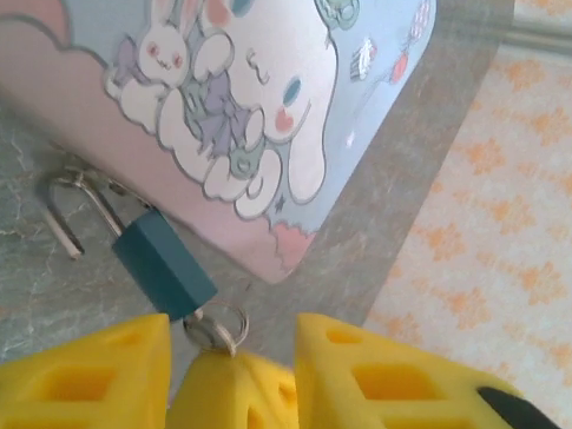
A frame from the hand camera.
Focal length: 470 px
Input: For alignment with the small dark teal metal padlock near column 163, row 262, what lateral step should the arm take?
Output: 1.5 cm to the left.
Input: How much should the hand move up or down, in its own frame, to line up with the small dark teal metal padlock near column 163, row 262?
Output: Moving 0.7 cm up aligns it.
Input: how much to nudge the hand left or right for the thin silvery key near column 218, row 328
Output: That's 0.3 cm to the left.
